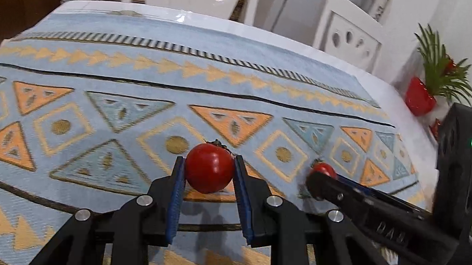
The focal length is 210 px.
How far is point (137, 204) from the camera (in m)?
0.071
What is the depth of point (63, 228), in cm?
5.1
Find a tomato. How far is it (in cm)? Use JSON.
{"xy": [208, 162], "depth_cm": 10.5}
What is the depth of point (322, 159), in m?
0.195
